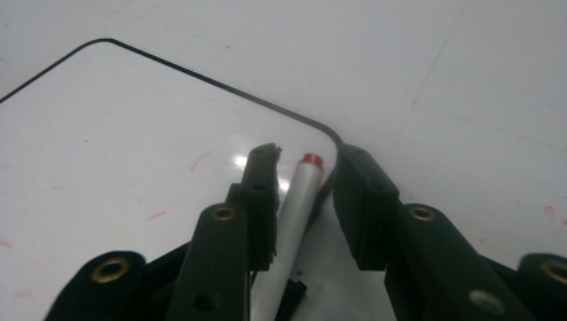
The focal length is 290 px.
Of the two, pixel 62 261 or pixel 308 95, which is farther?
pixel 308 95

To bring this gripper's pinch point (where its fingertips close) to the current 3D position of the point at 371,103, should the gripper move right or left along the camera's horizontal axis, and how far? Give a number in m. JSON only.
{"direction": "right", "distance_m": 0.036}

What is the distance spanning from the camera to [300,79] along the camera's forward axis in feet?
0.543

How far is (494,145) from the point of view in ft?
0.419

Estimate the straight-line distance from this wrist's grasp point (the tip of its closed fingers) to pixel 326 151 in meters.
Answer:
0.025

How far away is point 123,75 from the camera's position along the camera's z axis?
0.182 m

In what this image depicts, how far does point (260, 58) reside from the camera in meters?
0.180

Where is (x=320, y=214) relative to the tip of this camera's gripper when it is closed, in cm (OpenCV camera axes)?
(0.6, 1.5, 0.2)

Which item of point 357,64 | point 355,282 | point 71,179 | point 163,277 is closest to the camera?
point 163,277

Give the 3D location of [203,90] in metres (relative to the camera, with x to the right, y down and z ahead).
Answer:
(-0.045, -0.040, 0.165)

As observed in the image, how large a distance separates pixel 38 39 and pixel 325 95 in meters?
0.233

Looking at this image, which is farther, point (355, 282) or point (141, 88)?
point (141, 88)

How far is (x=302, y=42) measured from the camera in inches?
7.25

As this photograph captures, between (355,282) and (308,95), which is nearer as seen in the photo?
(355,282)

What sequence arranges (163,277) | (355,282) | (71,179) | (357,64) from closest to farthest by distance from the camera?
(163,277) < (355,282) < (71,179) < (357,64)

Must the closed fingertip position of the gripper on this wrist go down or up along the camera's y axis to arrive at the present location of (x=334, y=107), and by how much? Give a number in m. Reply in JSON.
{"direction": "up", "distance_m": 0.034}

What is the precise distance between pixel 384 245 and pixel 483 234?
0.193 ft

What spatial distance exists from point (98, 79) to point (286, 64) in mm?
120

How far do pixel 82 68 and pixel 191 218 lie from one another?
146mm

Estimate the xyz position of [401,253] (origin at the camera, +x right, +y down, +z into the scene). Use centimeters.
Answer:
(2.6, 2.1, 6.4)

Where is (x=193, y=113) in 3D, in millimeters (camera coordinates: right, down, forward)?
(-48, -25, 156)

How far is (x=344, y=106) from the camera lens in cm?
15.1

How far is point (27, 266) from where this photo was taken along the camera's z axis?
0.386ft

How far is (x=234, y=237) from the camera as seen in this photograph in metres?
0.063

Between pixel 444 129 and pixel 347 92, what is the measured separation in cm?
5.1

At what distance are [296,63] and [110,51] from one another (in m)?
0.131

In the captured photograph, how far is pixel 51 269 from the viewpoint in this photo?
0.116 metres
